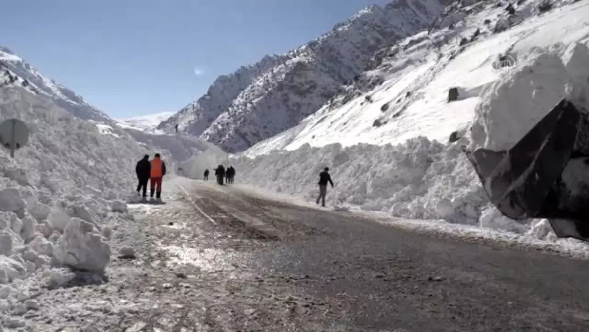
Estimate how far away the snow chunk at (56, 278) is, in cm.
507.4
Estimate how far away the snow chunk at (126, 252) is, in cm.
678.5
